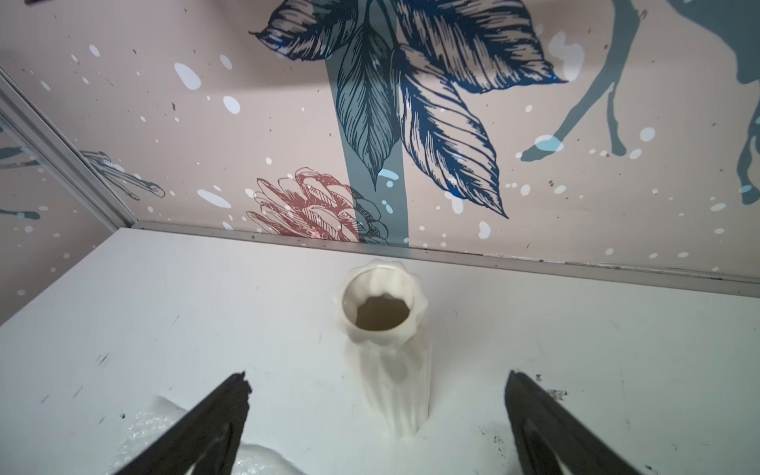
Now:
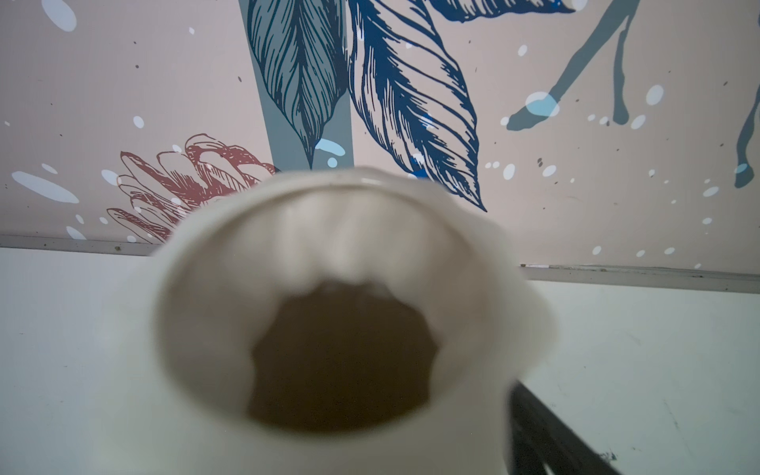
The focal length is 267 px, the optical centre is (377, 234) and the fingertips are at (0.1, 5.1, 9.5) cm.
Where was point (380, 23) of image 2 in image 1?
[422, 97]
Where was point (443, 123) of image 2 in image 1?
[470, 157]
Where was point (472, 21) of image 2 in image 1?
[488, 92]
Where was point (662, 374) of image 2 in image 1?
[628, 350]
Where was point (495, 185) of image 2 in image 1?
[515, 199]
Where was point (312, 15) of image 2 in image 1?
[376, 96]
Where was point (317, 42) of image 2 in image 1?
[380, 111]
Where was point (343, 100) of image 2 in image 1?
[397, 144]
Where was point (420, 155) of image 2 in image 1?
[453, 179]
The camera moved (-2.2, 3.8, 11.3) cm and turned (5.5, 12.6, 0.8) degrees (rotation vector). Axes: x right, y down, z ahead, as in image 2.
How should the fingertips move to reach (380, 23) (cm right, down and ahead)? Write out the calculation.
Match in image 1: (422, 97)
Lens distortion: small
With the camera's turn undone = (422, 97) rotated by (-5.5, -12.6, -0.8) degrees = (361, 129)
Shift in y = 129 - 23 = 106 px
Pixels from centre = 129 - 234 = -105 px
Depth = (focal length * move down - pixels from centre * move ahead) / shift = (267 * 3.8 - (-105) * 11.3) / 106 = (1014.6 - (-1186.5)) / 106 = 2201.1 / 106 = 20.8 cm
Right of the camera ≈ 0.2 cm
Down from the camera ≈ -15.4 cm
From the fingertips = (right, down, depth) - fingertips = (0.2, -15.4, 20.8) - (0.1, 5.1, 9.5) = (0.1, -20.5, 11.3) cm
Between the fingers? no
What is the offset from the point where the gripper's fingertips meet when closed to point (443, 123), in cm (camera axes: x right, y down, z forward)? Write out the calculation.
Match in image 1: (470, 157)
Lens distortion: small
With the camera's turn undone = (470, 157) rotated by (-5.5, -12.6, -0.8) degrees = (406, 186)
Shift in y = 186 - 123 = 63 px
Pixels from centre = 186 - 234 = -48 px
Depth = (focal length * move down - pixels from centre * move ahead) / shift = (267 * 3.8 - (-48) * 11.3) / 63 = (1014.6 - (-542.4)) / 63 = 1557 / 63 = 24.7 cm
Right of the camera ≈ 6.1 cm
Down from the camera ≈ -9.6 cm
From the fingertips = (right, down, depth) - fingertips = (6.1, -9.6, 24.7) - (0.1, 5.1, 9.5) = (6.0, -14.7, 15.2) cm
Between the fingers? no
